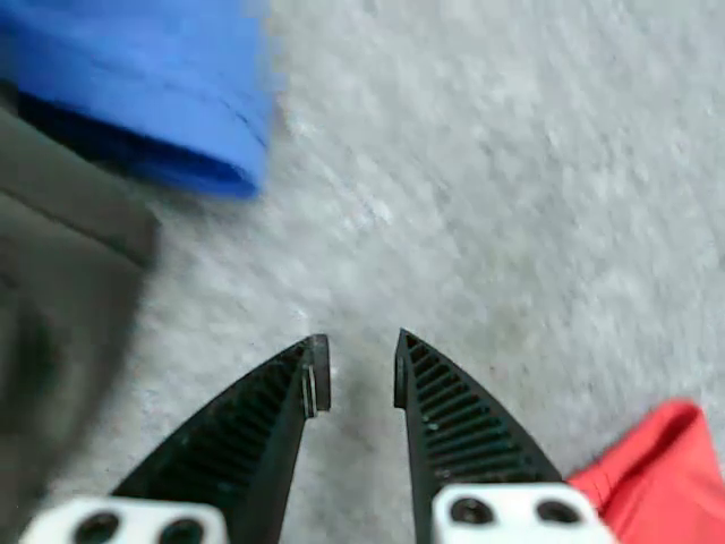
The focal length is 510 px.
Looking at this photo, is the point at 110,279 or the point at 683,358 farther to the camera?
the point at 683,358

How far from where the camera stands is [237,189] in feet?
0.392

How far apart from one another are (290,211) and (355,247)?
0.021m

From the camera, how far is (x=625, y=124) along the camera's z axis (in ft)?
0.561

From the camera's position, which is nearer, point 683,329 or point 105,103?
point 105,103

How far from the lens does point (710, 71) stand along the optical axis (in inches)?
7.00

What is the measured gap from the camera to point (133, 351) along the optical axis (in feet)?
0.437

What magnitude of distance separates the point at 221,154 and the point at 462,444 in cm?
7.3

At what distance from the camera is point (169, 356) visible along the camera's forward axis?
5.37 inches

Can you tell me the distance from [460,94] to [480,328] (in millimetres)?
72

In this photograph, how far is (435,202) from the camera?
0.504 ft

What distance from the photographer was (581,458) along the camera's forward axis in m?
0.183

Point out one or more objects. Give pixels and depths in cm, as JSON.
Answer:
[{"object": "blue shirt", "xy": [148, 92], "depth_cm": 10.1}]

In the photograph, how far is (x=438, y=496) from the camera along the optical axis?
0.244 ft

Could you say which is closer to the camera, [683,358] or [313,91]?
[313,91]

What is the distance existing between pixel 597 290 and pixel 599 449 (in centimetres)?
5.8

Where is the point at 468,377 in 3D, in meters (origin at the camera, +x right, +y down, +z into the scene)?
(0.025, 0.023, 0.107)

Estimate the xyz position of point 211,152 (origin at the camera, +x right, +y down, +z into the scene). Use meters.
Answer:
(-0.028, -0.023, 0.106)
